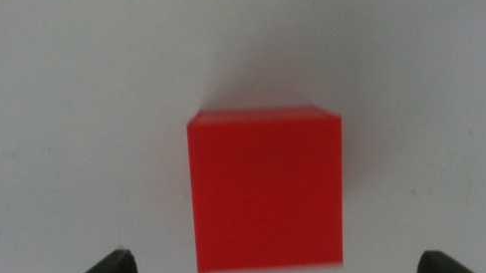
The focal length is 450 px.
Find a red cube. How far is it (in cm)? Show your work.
Pixel: (265, 151)
Edges: (193, 193), (341, 183)
Apparent span = sqrt((341 - 193)^2 + (193 - 183)^2) = 148 px
Real span ≈ 4.8 cm
Depth = focal length * real span / apparent span = 450 * 4.8 / 148 = 14.6 cm
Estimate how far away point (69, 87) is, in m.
0.183
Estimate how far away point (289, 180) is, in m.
0.144
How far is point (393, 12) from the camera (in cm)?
18.4
